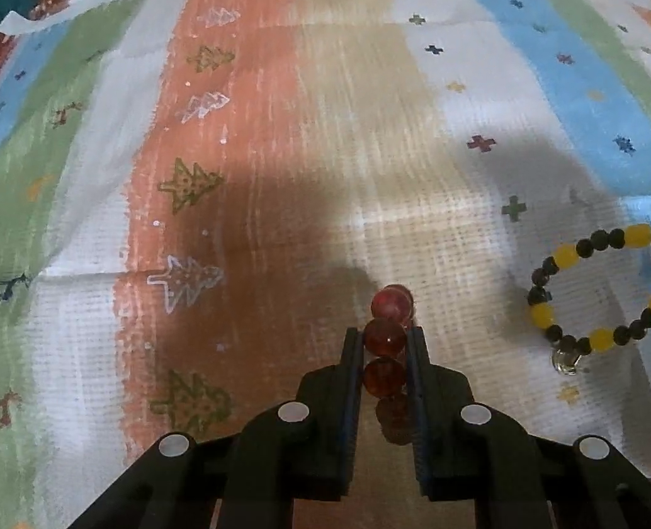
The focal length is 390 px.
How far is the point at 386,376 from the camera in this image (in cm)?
11.3

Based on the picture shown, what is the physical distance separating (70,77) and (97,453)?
0.336 m

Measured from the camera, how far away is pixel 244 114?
25.1 cm

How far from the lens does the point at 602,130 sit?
24.3 cm

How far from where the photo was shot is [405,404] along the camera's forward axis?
0.111 metres

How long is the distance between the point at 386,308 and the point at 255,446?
69 mm

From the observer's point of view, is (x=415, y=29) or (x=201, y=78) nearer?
(x=201, y=78)

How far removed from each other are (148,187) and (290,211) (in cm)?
9.6

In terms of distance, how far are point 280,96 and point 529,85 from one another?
0.663ft

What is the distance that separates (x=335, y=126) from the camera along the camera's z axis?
0.244m

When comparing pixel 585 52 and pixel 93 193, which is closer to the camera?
pixel 93 193

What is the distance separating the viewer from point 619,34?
327mm

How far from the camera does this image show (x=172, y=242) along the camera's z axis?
0.209 meters

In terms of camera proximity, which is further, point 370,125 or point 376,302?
point 370,125

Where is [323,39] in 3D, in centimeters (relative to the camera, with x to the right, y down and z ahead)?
(-0.7, -18.7, 28.7)

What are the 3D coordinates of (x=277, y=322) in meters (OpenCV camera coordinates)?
(-0.024, 0.029, 0.191)

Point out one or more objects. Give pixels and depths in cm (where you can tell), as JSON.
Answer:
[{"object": "red bead bracelet", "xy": [388, 335]}, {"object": "striped cloth", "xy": [250, 133], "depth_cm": 24.3}, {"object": "small charm", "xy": [565, 363], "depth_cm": 17.4}]

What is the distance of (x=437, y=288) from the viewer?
0.196 metres
